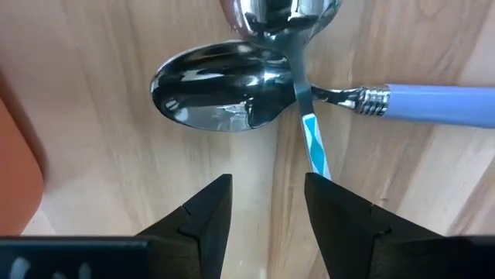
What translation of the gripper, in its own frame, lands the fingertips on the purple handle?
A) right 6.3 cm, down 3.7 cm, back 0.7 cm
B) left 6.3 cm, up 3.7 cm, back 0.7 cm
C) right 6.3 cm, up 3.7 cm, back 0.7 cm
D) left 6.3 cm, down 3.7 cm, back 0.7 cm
C)
